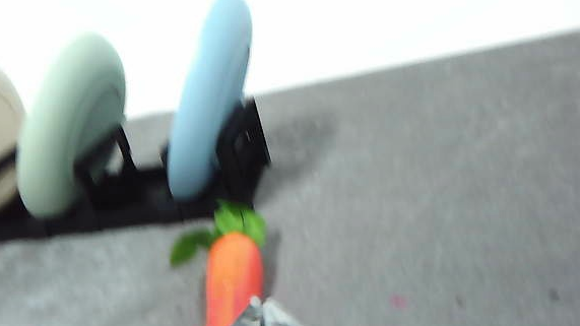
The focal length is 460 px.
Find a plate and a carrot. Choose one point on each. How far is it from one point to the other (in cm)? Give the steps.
Plate: pixel (77, 109), depth ≈ 42.1 cm
Carrot: pixel (236, 271), depth ≈ 31.7 cm
Gap across the image ≈ 20.5 cm
Depth gap = 42.1 - 31.7 = 10.4 cm
Total distance = √(gap across the image² + depth gap²) = √(20.5² + 10.4²) = 23.0 cm
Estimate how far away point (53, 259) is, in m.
0.460
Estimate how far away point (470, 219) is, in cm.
35.6
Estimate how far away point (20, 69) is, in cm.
80.7
